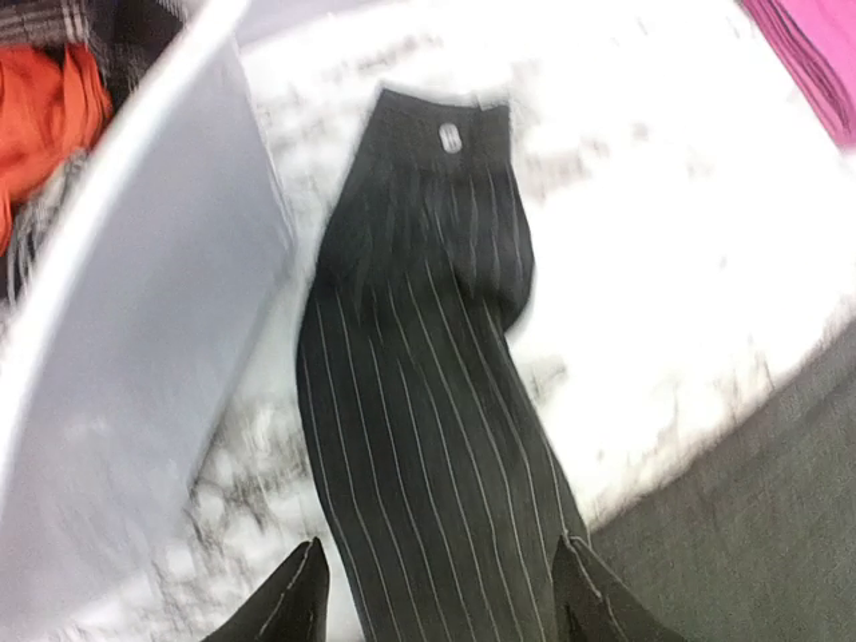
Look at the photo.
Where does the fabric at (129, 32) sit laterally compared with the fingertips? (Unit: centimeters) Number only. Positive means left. +12.0
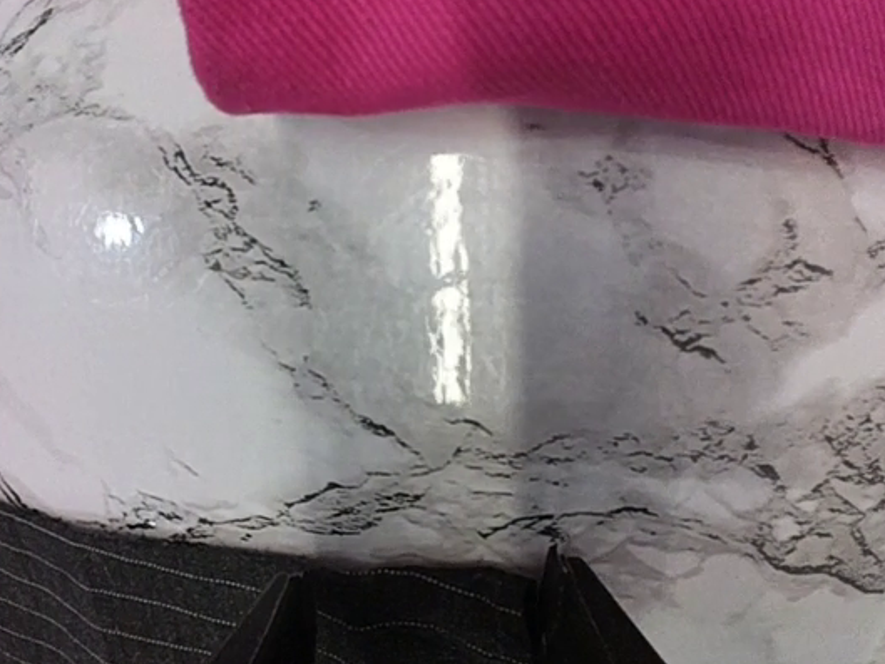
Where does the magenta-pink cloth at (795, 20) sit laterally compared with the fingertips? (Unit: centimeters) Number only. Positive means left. -4.3
